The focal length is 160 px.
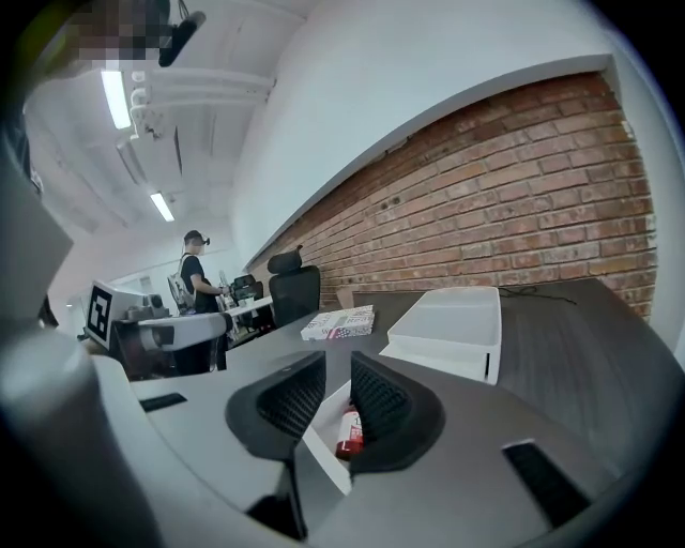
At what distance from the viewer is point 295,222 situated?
145.0 centimetres

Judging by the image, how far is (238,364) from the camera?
48.2 centimetres

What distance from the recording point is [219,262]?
145.72 inches

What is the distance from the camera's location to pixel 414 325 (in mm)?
326

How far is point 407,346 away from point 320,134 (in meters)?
1.07

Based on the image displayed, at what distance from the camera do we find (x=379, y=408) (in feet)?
0.23

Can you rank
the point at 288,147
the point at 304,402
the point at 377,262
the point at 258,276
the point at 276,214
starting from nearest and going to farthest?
the point at 304,402 < the point at 377,262 < the point at 288,147 < the point at 276,214 < the point at 258,276

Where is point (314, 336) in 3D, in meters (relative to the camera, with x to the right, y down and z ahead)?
(-0.098, 0.233, 0.562)

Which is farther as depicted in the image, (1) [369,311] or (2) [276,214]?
(2) [276,214]

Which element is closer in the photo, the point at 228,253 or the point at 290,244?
the point at 290,244

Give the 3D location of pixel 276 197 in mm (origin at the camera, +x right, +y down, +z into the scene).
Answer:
(-584, -685, 1338)

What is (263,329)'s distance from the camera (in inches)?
96.78

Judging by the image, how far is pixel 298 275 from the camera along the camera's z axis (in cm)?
110.4

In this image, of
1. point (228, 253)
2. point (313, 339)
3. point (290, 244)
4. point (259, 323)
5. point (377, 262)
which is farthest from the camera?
point (228, 253)

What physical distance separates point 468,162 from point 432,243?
14.00 inches

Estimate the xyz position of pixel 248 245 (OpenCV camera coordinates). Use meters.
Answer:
(-1.622, -0.478, 2.608)

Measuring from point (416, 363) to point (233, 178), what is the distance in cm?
388.5

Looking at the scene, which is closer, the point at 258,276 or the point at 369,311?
the point at 369,311

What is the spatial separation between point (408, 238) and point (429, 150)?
0.40m

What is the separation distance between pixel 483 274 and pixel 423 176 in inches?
18.48

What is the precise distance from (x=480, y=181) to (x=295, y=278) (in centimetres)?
112.9

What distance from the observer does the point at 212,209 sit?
3.43 m

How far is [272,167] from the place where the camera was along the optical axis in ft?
4.21
